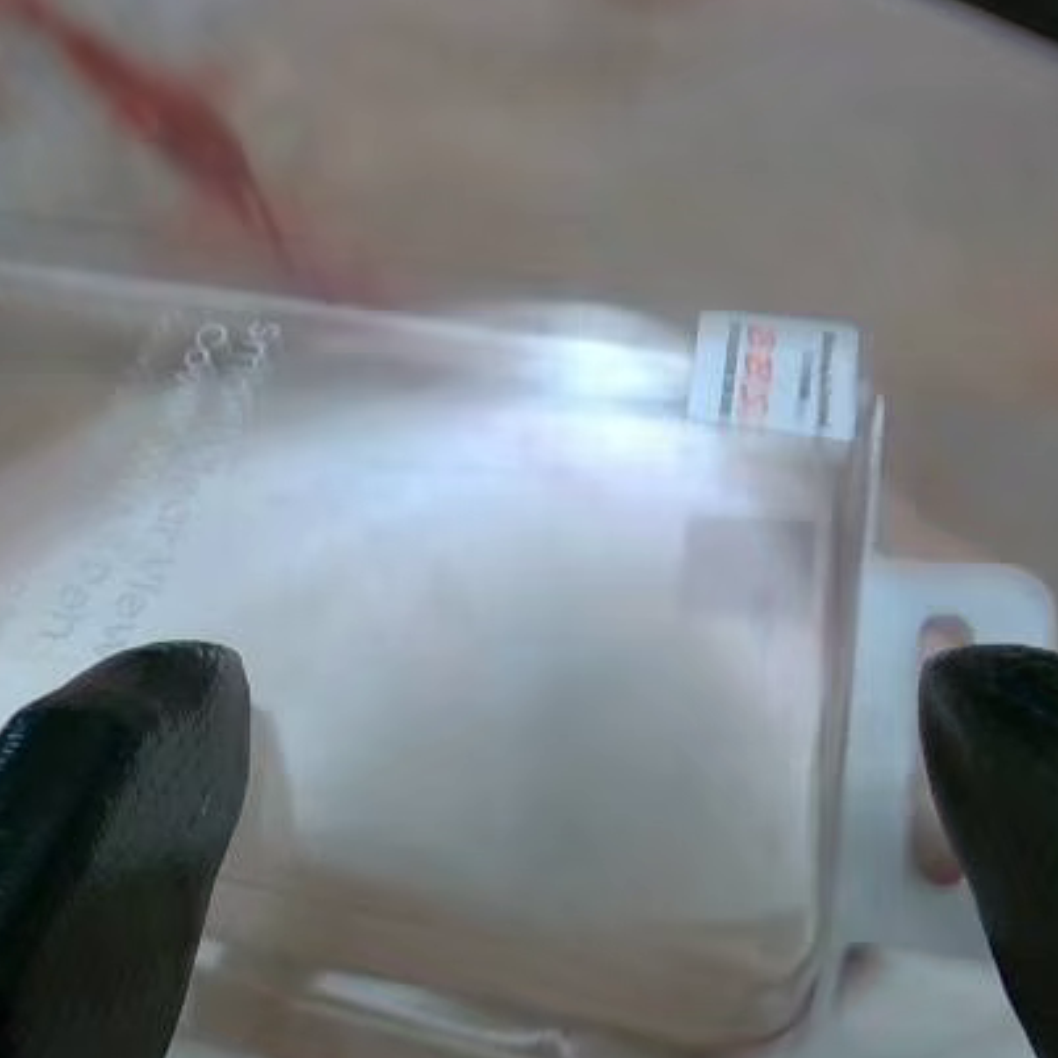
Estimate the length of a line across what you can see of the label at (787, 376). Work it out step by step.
True size ≈ 2.3 cm
Opposite edges: (695, 366), (857, 384)
Apparent size = √((857 - 695)² + (384 - 366)²) = 163 px
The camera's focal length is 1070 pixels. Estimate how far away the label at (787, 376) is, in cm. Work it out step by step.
Depth = focal length × true size / apparent size = 1070 × 2.3 / 163 = 15.1 cm
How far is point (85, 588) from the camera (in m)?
0.138
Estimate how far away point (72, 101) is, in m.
0.228
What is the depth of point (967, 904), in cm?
10.6
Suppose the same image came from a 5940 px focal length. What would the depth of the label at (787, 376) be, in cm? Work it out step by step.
Depth = focal length × true size / apparent size = 5940 × 2.3 / 163 = 83.8 cm
